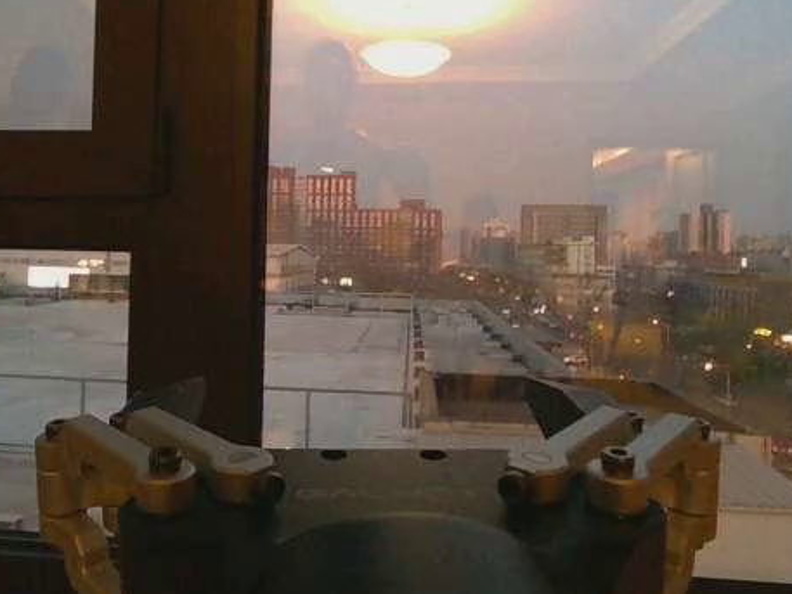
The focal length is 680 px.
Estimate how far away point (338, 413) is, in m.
0.588
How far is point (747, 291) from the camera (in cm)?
56.2
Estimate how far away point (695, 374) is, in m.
0.576
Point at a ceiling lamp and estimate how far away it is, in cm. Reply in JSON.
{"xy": [397, 58], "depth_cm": 55.8}
